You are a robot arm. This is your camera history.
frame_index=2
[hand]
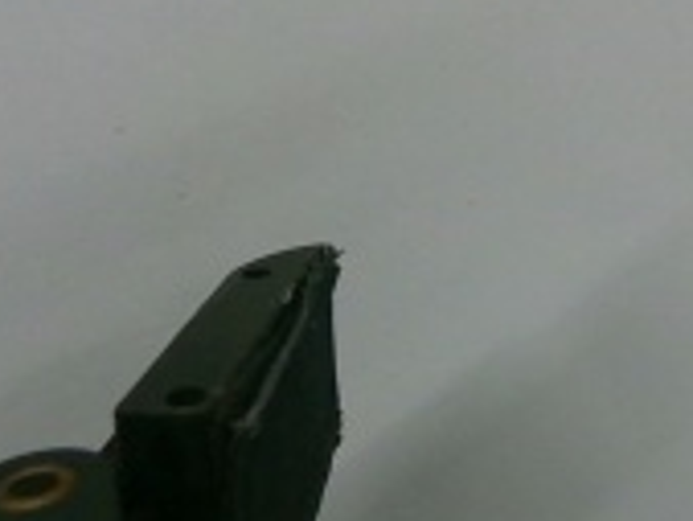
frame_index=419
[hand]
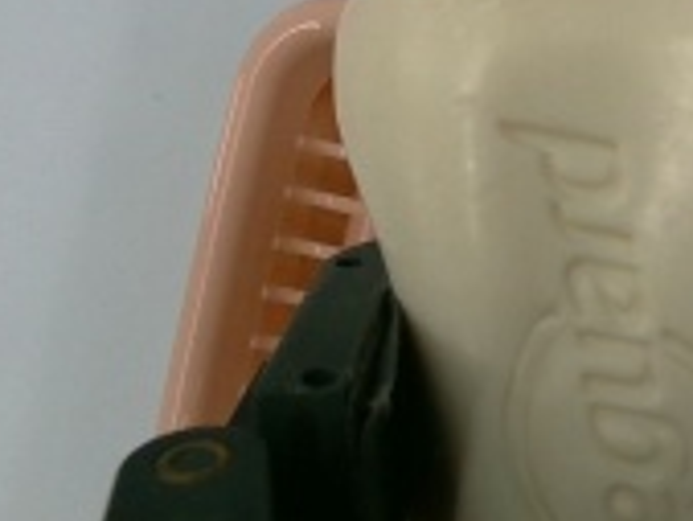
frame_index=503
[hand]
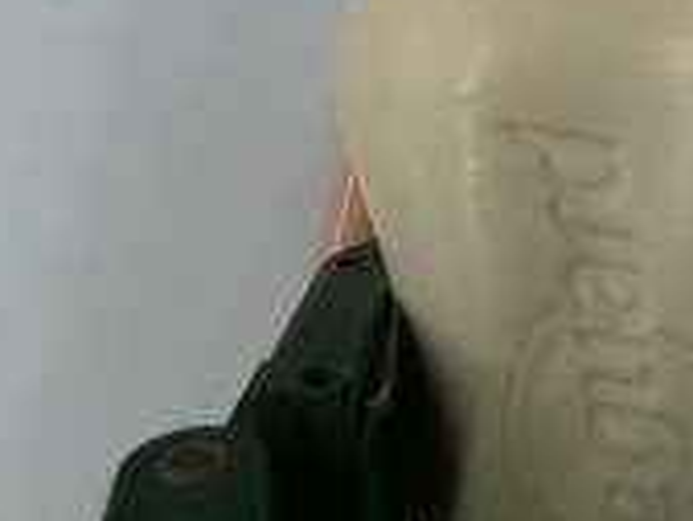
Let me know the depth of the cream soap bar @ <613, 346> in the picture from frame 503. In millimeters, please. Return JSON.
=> {"answer_mm": 73}
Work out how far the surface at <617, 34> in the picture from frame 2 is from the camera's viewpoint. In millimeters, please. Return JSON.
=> {"answer_mm": 166}
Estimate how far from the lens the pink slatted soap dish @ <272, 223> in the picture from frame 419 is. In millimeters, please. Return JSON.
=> {"answer_mm": 172}
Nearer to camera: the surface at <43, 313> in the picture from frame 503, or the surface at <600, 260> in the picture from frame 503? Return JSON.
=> {"answer": "surface at <600, 260> in the picture from frame 503"}
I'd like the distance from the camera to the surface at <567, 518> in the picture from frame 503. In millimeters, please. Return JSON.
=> {"answer_mm": 75}
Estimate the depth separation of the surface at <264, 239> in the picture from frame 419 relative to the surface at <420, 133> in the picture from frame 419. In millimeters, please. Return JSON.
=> {"answer_mm": 97}
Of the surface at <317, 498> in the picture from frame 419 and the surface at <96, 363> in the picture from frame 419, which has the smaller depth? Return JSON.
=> {"answer": "surface at <317, 498> in the picture from frame 419"}
